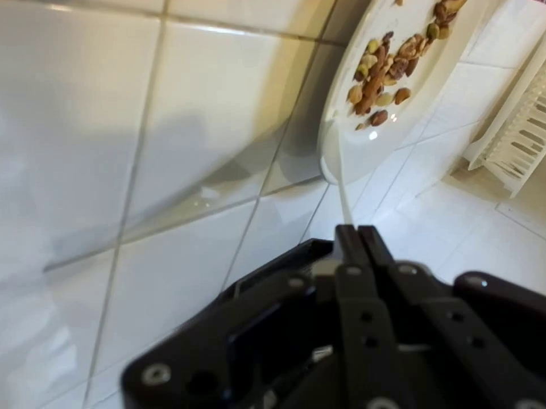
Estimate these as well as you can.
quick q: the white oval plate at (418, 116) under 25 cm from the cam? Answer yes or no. no
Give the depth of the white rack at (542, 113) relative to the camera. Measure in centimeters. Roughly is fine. 100 cm
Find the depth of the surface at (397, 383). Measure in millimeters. 73 mm
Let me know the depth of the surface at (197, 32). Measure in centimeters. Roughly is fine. 17 cm
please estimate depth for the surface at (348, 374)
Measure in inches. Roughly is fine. 3 in
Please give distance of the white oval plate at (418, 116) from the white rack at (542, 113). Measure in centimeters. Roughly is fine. 79 cm
